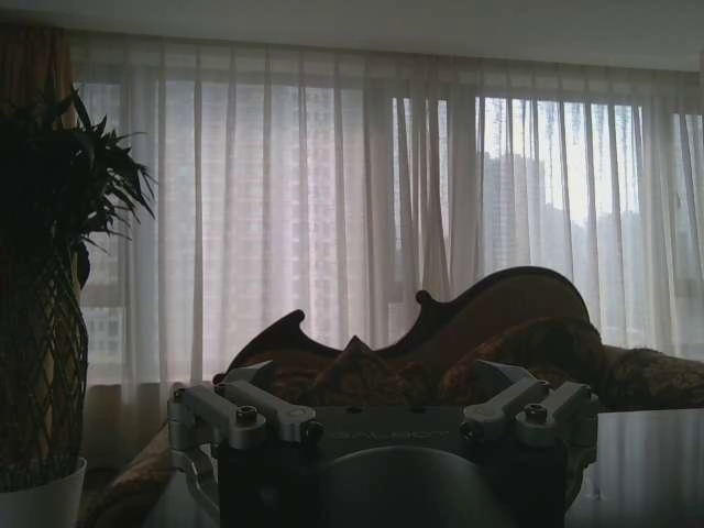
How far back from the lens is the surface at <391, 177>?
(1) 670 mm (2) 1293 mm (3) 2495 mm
3
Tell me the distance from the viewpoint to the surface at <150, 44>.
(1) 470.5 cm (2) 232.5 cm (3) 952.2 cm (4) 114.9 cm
2
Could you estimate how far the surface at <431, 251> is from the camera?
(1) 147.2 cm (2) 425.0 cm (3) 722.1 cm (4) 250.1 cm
4
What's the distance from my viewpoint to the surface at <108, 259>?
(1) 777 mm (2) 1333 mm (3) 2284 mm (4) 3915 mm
3
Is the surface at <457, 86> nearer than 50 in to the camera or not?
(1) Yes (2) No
2
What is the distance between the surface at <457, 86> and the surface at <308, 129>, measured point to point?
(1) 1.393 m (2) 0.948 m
2
